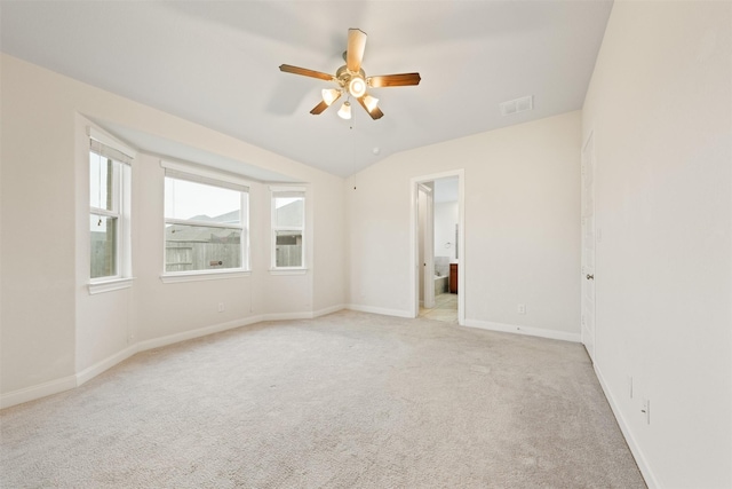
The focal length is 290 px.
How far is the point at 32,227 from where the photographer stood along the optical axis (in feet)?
7.34

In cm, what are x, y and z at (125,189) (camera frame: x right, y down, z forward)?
(-262, -60, 320)

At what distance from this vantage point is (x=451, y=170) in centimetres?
441

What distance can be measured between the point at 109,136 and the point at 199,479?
3.06 meters

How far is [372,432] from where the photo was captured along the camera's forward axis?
1.83 metres

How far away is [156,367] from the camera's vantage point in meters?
2.85

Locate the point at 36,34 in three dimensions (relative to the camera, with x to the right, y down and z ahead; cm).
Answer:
(-228, -145, 204)

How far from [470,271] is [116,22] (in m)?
4.36

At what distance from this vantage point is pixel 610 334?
217 centimetres

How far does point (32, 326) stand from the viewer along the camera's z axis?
224 cm

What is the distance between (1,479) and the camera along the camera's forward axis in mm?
1470

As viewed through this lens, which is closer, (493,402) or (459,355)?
(493,402)

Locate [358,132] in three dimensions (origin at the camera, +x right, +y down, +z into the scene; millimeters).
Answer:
(-103, -1557, 4082)

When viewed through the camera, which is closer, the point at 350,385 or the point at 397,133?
the point at 350,385

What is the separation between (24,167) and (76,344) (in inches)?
56.4

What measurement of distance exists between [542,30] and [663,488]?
9.61 feet

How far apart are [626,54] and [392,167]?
3.39 metres

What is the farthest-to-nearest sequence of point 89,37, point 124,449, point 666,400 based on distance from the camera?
point 89,37
point 124,449
point 666,400

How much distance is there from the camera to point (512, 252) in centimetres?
392

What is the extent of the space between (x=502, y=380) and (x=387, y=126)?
10.6 feet

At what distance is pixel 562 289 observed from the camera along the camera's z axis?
3584 millimetres

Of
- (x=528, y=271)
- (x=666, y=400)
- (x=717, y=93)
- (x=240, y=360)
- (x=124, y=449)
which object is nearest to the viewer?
(x=717, y=93)

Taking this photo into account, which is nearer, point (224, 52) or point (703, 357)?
point (703, 357)
